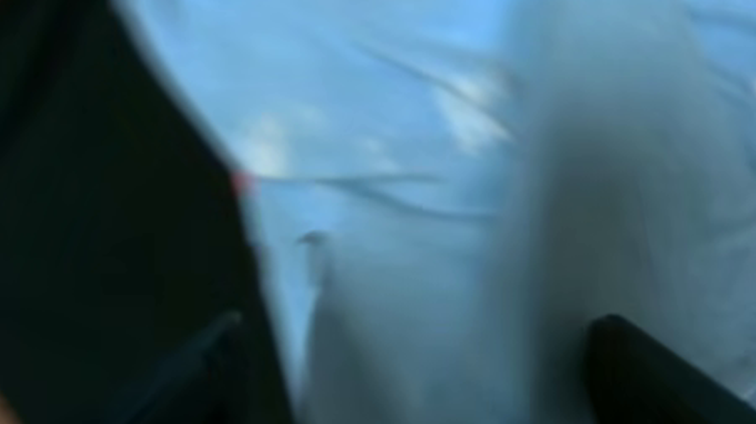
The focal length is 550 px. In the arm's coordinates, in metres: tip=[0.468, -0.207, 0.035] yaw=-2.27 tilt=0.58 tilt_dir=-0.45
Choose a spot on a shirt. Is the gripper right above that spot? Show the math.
Shirt: pixel (471, 96)
Going straight down, the gripper lands at: (436, 314)
Gap right in the image: about 0.008 m
Gap up in the image: about 0.049 m
Image right, in the arm's axes = (cos(yaw), sin(yaw)) = (cos(-2.27), sin(-2.27)) = (-0.644, -0.765)
Image up, in the arm's axes = (-sin(yaw), cos(yaw)) = (0.765, -0.644)
Move = gap right * image right + gap up * image up = 0.008 * (-0.644, -0.765) + 0.049 * (0.765, -0.644) = (0.032, -0.038) m
New position = tip + move = (0.468, -0.207) + (0.032, -0.038) = (0.500, -0.245) m
Length of the move = sqrt(0.032^2 + (-0.038)^2) = 0.050 m
Lined up (within 0.02 m)? 0.050 >= 0.02, so no
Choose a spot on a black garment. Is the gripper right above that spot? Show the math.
Black garment: pixel (54, 213)
Going straight down, the gripper lands at: (436, 314)
Gap right in the image: about -0.105 m
Gap up in the image: about 0.021 m
Image right, in the arm's axes = (cos(yaw), sin(yaw)) = (cos(-2.27), sin(-2.27)) = (-0.644, -0.765)
Image up, in the arm's axes = (-sin(yaw), cos(yaw)) = (0.765, -0.644)
Move = gap right * image right + gap up * image up = -0.105 * (-0.644, -0.765) + 0.021 * (0.765, -0.644) = (0.084, 0.067) m
New position = tip + move = (0.468, -0.207) + (0.084, 0.067) = (0.552, -0.140) m
Length of the move = sqrt(0.084^2 + 0.067^2) = 0.107 m
Lined up (within 0.02 m)? 0.107 >= 0.02, so no
